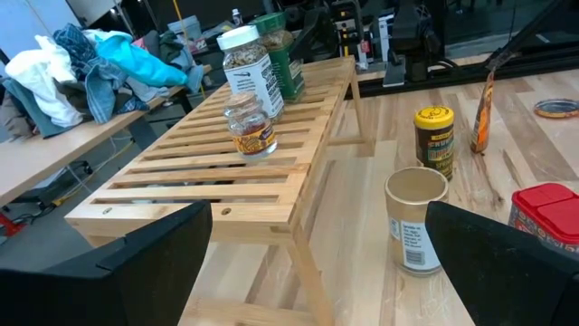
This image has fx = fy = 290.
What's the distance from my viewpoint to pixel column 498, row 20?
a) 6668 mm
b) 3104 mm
b
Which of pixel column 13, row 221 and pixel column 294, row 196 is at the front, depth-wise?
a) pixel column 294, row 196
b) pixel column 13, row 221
a
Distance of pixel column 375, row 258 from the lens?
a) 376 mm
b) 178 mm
a
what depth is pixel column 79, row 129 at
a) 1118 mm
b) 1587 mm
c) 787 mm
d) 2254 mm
a
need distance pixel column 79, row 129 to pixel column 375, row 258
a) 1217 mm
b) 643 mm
a
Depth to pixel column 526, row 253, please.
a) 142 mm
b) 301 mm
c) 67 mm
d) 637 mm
c
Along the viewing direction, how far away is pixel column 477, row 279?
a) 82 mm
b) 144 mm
a
